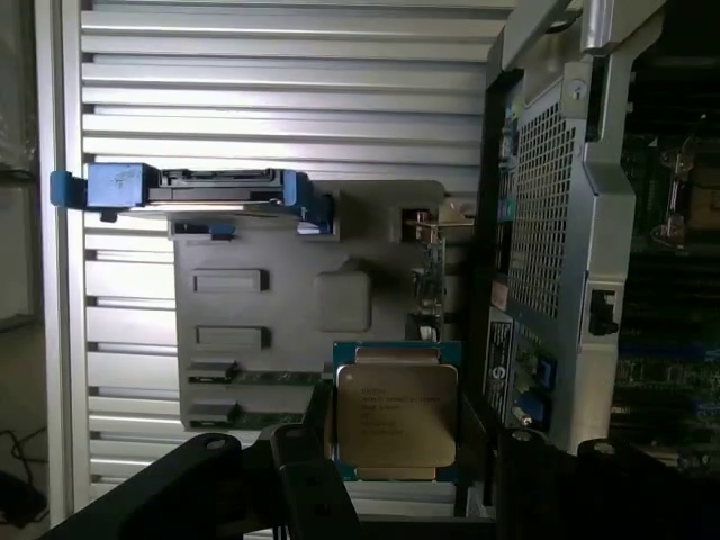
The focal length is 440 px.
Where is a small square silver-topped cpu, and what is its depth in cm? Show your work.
Position in the image: (396, 411)
Endpoints: (397, 365), (397, 468)
Span in pixels = 468 − 365 = 103 px
Physical span ≈ 3.3 cm
Depth = focal length × physical span ÷ span in pixels = 440 × 3.3 ÷ 103 = 14.1 cm
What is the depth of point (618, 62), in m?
0.192
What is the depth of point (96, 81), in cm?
35.7
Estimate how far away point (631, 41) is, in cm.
19.0
